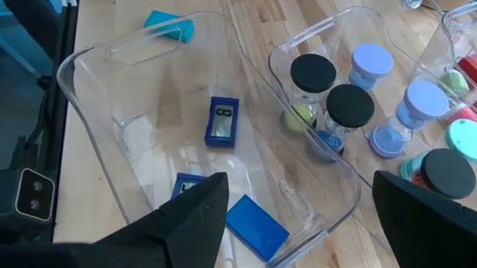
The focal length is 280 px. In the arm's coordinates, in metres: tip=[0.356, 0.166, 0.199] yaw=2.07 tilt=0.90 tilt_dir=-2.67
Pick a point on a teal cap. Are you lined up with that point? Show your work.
Teal cap: pixel (469, 140)
Going straight down, the gripper lands at: (281, 256)
Offset right in the picture ≈ 0.174 m
Offset up in the picture ≈ 0.091 m
Picture right, in the arm's axes = (cos(yaw), sin(yaw)) = (cos(2.07), sin(2.07)) = (-0.479, 0.878)
Picture up, in the arm's axes = (-sin(yaw), cos(yaw)) = (-0.878, -0.479)
Move = offset right × picture right + offset up × picture up = 0.174 × (-0.479, 0.878) + 0.091 × (-0.878, -0.479) = (-0.163, 0.109) m
Goal = tip + move = (0.356, 0.166) + (-0.163, 0.109) = (0.193, 0.275) m
Length of the move = √((-0.163)² + 0.109²) = 0.196 m
Lined up (within 0.02 m)? 0.196 ≥ 0.02, so no
